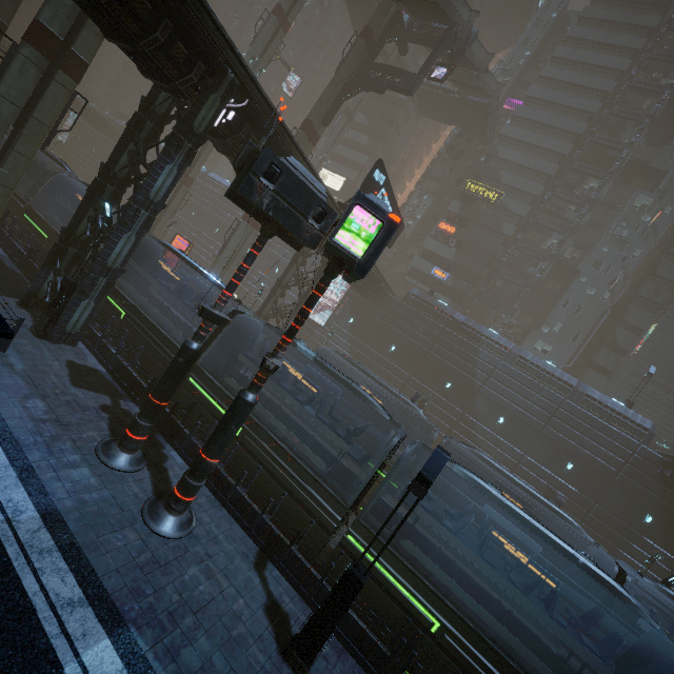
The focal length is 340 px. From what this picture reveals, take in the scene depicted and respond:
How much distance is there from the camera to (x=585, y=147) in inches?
1732

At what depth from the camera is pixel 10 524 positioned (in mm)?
6492

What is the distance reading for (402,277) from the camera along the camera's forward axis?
46.4 metres

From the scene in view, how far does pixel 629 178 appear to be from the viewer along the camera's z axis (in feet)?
141

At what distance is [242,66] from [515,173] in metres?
43.5

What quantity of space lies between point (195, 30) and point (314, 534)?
16.1 m

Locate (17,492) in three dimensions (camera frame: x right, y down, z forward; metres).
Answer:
(-6.75, 3.28, 7.11)

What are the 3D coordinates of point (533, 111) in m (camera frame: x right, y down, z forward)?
(25.73, -29.60, 44.16)

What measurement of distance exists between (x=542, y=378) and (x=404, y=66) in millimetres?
45033

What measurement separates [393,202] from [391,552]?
1879cm

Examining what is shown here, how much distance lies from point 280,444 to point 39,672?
7171 millimetres

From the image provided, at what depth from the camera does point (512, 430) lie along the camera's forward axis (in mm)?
30516

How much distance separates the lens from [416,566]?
37.0ft

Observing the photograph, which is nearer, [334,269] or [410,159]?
[334,269]

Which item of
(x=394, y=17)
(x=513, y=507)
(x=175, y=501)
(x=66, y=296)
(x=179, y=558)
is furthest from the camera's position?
(x=394, y=17)

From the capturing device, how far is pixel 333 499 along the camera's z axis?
10719mm

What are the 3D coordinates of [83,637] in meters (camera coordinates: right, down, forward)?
(-4.26, 5.05, 5.66)

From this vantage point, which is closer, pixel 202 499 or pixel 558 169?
pixel 202 499

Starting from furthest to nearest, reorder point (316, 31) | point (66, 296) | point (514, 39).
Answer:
point (316, 31) → point (514, 39) → point (66, 296)

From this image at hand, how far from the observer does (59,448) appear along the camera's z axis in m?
8.73

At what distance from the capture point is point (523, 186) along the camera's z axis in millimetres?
42906

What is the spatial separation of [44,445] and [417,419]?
2916 centimetres

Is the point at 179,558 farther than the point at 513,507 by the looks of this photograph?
No
